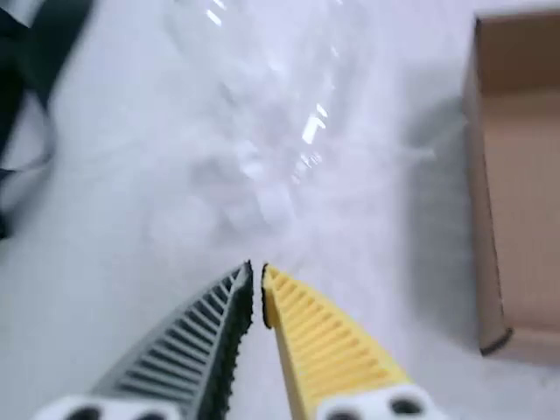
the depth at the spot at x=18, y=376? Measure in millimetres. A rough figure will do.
243 millimeters
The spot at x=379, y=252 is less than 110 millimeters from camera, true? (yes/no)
no
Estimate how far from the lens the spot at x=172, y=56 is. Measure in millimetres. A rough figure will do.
286 millimeters
